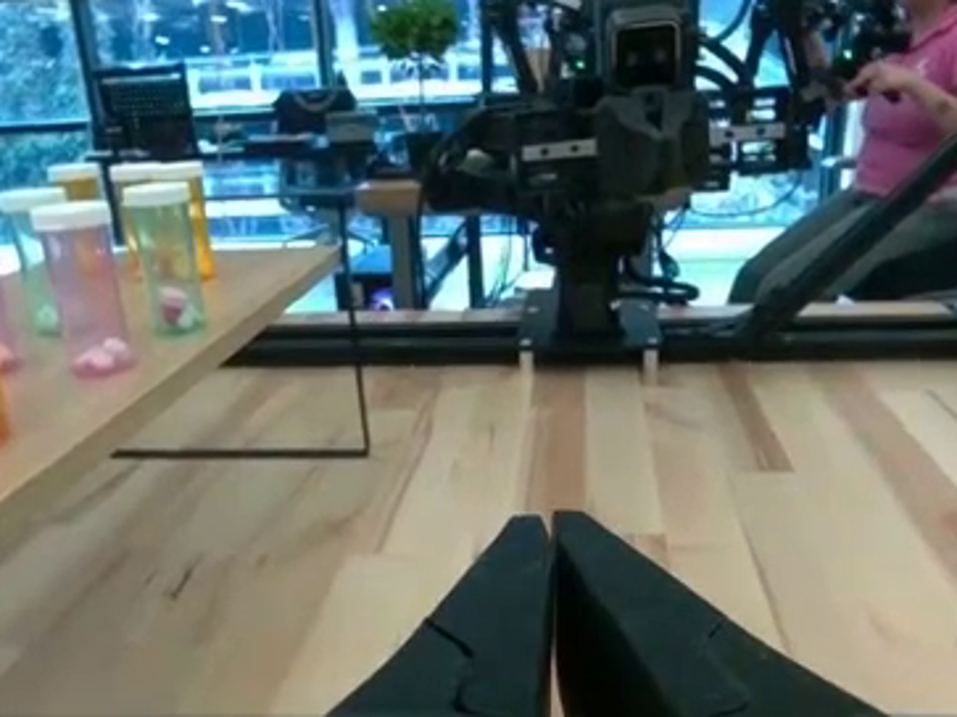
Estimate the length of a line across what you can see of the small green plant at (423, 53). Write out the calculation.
Physical size ≈ 16.3 cm
Edges: (400, 67), (457, 35)
Size in pixels = √((457 − 400)² + (67 − 35)²) = 65 px
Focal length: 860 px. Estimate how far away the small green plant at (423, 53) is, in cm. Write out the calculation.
Distance = focal length × physical size / size in pixels = 860 × 16.3 / 65 = 215.7 cm
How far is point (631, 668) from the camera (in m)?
0.069
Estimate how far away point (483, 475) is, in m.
0.556
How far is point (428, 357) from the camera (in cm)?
77.4
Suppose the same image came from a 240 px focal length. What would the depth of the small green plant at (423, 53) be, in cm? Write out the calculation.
Distance = focal length × physical size / size in pixels = 240 × 16.3 / 65 = 60.2 cm
